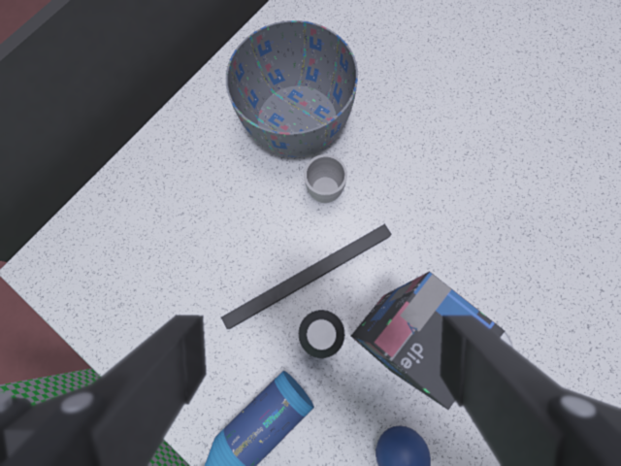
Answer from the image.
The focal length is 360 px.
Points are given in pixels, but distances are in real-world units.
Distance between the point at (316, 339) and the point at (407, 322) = 12.0 centimetres
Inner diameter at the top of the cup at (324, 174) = 5.5 centimetres
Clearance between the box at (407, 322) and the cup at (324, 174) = 15.6 centimetres
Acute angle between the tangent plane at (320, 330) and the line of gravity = 90°
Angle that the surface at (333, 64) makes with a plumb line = 9°
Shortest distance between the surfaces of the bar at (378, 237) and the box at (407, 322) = 6.9 centimetres
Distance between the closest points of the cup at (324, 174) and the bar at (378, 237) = 6.9 centimetres
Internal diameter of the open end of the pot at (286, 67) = 17.9 centimetres
